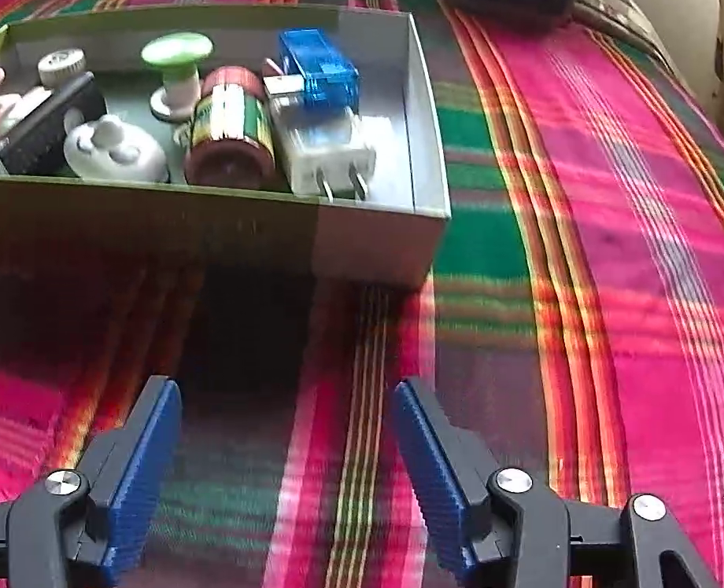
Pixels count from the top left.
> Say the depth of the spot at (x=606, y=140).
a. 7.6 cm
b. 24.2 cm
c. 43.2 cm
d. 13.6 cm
b
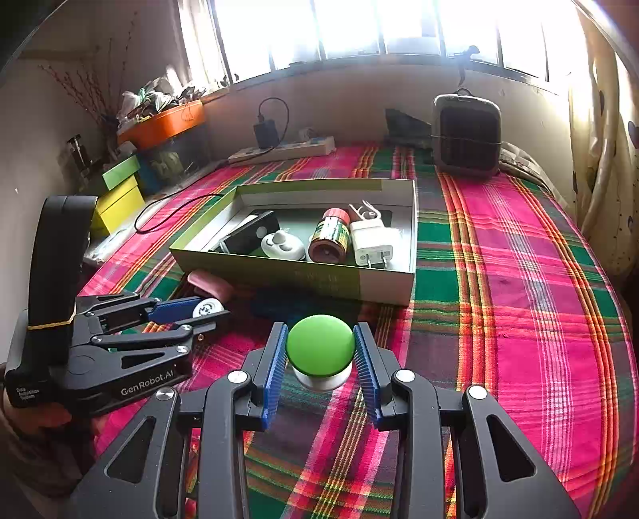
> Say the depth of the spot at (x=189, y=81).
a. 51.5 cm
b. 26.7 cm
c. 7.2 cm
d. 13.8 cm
a
